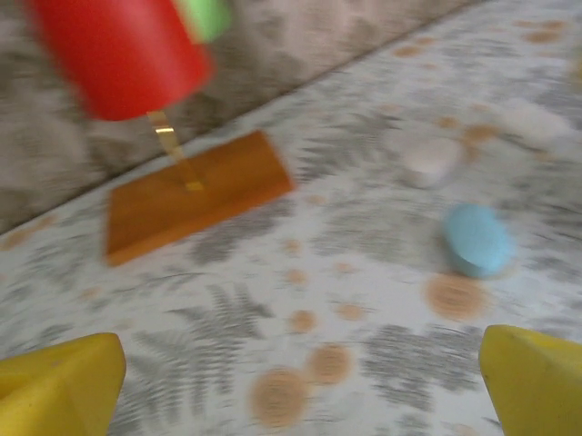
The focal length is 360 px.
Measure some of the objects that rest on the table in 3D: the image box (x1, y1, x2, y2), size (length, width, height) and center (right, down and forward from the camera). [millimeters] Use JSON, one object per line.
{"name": "light blue oval object", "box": [444, 203, 515, 278], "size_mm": [52, 49, 28], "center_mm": [142, 21, 270]}

